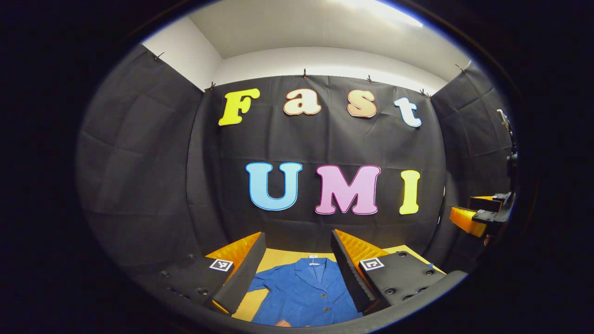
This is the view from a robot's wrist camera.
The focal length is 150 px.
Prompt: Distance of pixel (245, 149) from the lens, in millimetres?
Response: Approx. 894 mm.

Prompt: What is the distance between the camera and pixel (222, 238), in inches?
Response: Approx. 35.5 in.

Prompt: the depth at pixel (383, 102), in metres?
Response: Approx. 0.793 m.

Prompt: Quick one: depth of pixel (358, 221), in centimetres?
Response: Approx. 76.9 cm.

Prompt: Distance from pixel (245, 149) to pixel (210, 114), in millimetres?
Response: Approx. 508 mm.

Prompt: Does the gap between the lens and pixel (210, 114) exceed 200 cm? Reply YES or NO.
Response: NO.

